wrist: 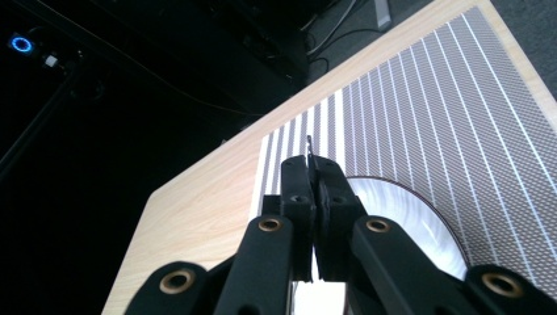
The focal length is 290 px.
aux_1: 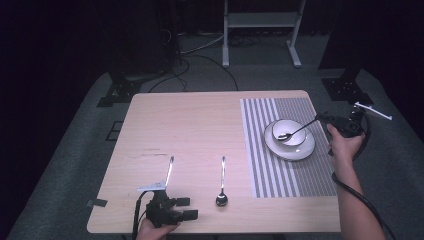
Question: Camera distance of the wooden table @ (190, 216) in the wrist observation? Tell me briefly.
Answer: Somewhere near 20.1 inches.

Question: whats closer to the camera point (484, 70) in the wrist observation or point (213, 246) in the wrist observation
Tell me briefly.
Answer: I'd say point (484, 70) in the wrist observation.

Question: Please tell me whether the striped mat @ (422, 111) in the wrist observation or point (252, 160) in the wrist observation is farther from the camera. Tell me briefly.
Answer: Farther: point (252, 160) in the wrist observation

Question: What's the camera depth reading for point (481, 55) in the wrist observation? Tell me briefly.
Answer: Approximately 9.2 inches.

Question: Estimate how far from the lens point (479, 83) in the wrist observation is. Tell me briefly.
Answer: Depth: 8.8 inches.

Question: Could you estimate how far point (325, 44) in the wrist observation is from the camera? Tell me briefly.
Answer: 73.0 inches, roughly.

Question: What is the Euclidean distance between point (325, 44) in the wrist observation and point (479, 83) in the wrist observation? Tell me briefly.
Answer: Close to 69.7 inches.

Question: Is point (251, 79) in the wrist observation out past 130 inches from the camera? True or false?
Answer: false

